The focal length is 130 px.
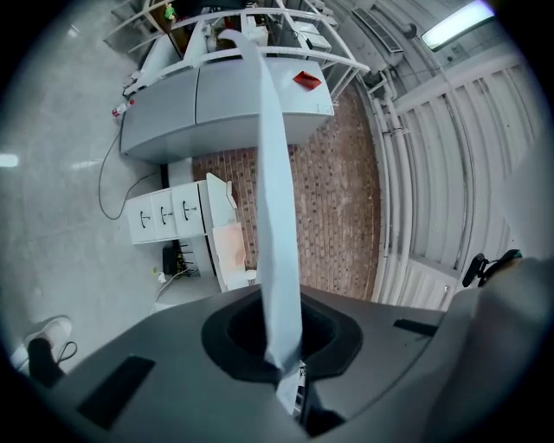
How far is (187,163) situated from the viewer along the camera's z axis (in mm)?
1228

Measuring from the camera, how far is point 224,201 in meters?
1.014

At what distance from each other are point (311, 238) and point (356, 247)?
2.406 feet

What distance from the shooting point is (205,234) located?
77.9 centimetres

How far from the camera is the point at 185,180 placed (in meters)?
1.249

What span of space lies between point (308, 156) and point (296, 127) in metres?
0.522

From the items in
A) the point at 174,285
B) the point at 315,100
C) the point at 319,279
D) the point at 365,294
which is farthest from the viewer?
the point at 365,294

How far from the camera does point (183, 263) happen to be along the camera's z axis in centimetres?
130.7

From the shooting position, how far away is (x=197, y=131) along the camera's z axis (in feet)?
2.468

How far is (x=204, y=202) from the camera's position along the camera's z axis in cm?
74.3

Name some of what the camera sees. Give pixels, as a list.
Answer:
- sheet (277, 216)

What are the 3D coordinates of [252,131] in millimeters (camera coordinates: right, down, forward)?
(-189, -705, 917)

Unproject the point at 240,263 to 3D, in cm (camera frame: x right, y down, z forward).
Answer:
(-29.6, 35.8, 103.0)

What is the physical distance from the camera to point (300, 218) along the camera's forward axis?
58.93 inches

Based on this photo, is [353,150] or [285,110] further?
[353,150]

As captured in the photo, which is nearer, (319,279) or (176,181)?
(176,181)

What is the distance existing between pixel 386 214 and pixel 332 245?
896mm

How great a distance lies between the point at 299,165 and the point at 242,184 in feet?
2.163
